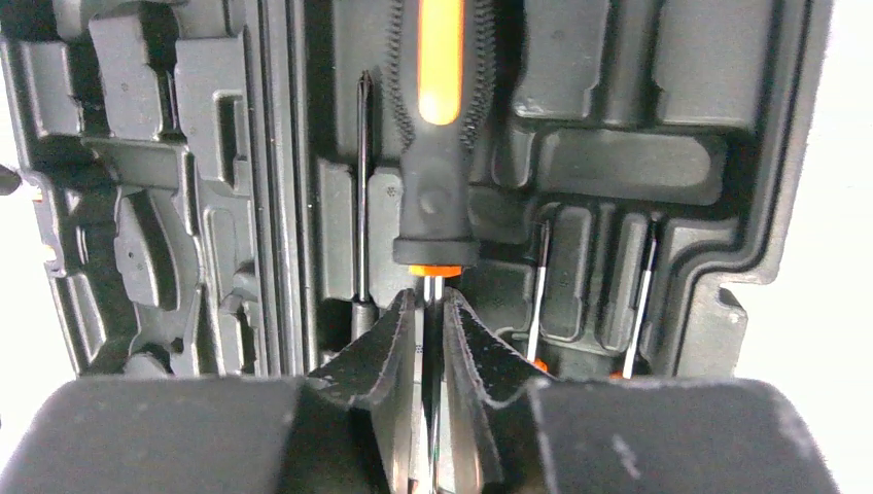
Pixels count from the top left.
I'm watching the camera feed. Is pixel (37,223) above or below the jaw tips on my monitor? Pixel (37,223) appears above the jaw tips in the photo.
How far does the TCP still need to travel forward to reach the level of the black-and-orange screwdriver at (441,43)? Moving straight along its axis, the tool tip reaches the level of the black-and-orange screwdriver at (441,43) after 2.8 cm.
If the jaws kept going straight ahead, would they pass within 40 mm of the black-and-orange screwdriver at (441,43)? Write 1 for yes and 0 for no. 0
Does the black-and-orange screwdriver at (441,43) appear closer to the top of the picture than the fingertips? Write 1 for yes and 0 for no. 1.
